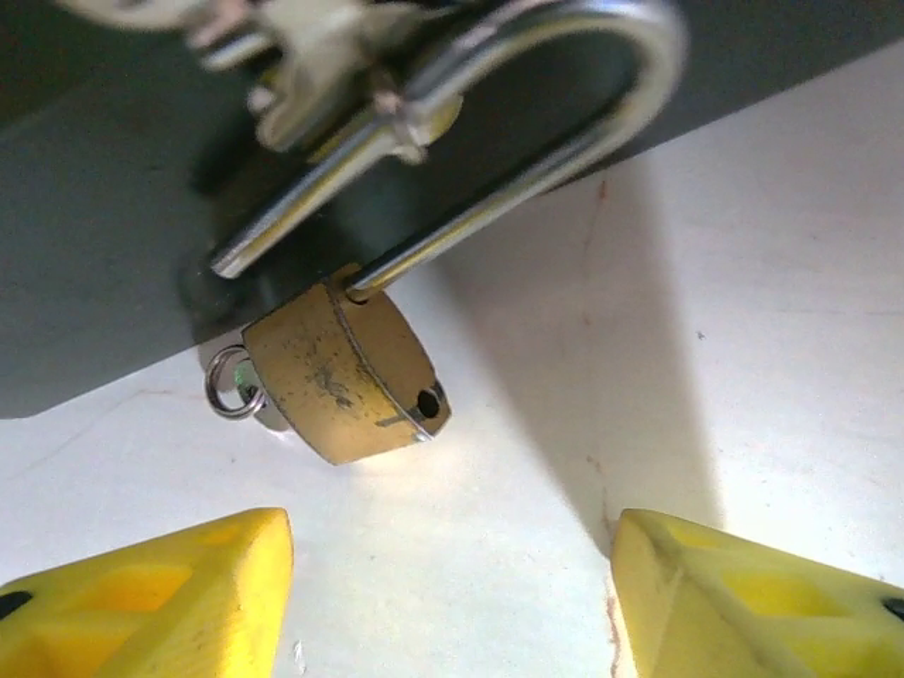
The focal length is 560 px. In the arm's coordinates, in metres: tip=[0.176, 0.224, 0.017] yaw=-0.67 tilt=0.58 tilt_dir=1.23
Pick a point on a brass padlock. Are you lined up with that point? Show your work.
Brass padlock: pixel (343, 367)
Where the gripper would land: (465, 526)
Gap right in the image: about -0.012 m
Gap up in the image: about 0.028 m
Image right, in the arm's axes = (cos(yaw), sin(yaw)) = (cos(-0.67), sin(-0.67)) = (0.784, -0.621)
Image up, in the arm's axes = (-sin(yaw), cos(yaw)) = (0.621, 0.784)
Move = gap right * image right + gap up * image up = -0.012 * (0.784, -0.621) + 0.028 * (0.621, 0.784) = (0.008, 0.029) m
Target = tip + move = (0.176, 0.224) + (0.008, 0.029) = (0.184, 0.253) m
Length of the move = sqrt(0.008^2 + 0.029^2) = 0.030 m
Lined up (within 0.02 m)? 0.030 >= 0.02, so no
